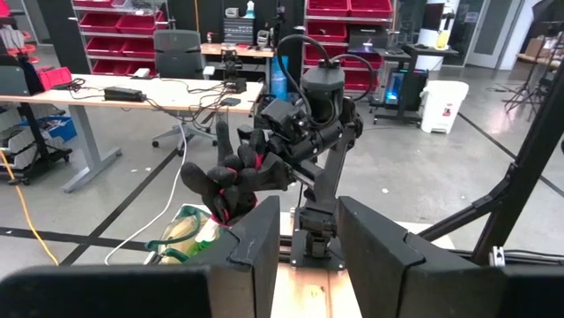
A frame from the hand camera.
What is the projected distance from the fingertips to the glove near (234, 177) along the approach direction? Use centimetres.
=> 24.5
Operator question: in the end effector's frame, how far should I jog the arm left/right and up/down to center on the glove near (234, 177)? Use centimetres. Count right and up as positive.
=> -7.5, -9.0
